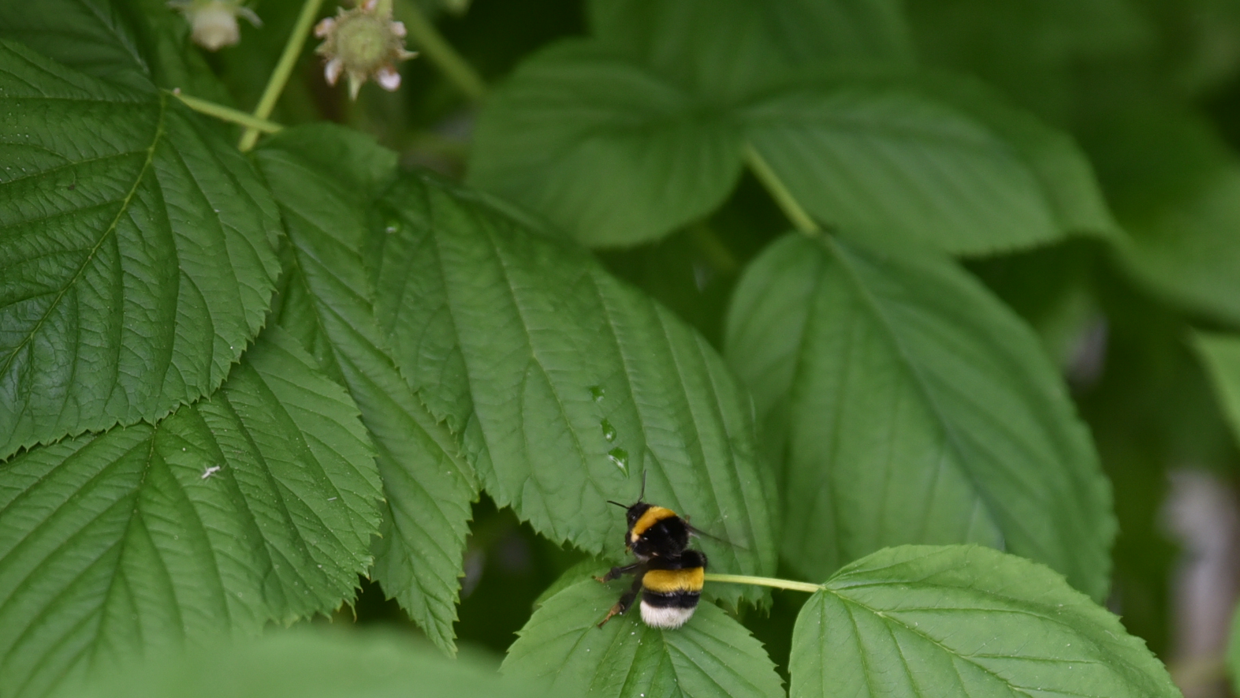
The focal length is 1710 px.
**Question:** Report the depth value at the spot at pixel (679, 128). Roughly is fine.
**Answer:** around 11 in

**Question:** Report the depth value at the large green leaf at (368, 367). Roughly is fine.
**Answer:** around 9 in

**Question:** Report the depth value at the green stem at (304, 19). Roughly is fine.
**Answer:** around 10 in

**Question:** Report the depth value at the spot at pixel (971, 614). Roughly is fine.
**Answer:** around 9 in

**Question:** Report the depth value at the spot at pixel (64, 105). Roughly is fine.
**Answer:** around 9 in

**Question:** Report the depth value at the spot at pixel (169, 336). Roughly is fine.
**Answer:** around 9 in

**Question:** How far is the spot at pixel (971, 614) to the large green leaf at (368, 367)? Roughly is fine.
**Answer:** around 4 in

**Question:** what's the real distance the green stem at (304, 19) to the spot at pixel (169, 336)
Roughly is fine.
**Answer:** around 3 in

